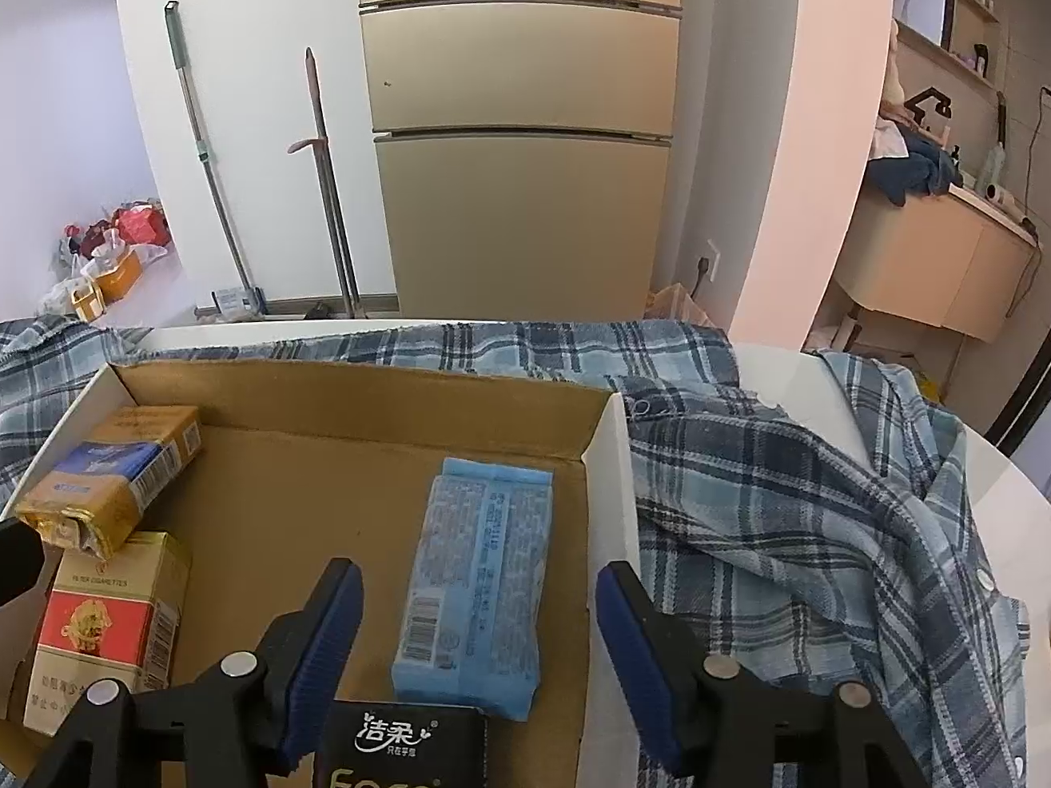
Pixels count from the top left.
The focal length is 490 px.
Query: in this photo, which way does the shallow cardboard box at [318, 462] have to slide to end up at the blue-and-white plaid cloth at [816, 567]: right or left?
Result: right
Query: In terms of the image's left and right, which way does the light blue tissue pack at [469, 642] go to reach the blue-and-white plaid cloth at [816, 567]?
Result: right
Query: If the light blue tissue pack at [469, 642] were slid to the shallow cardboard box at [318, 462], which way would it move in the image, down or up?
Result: up
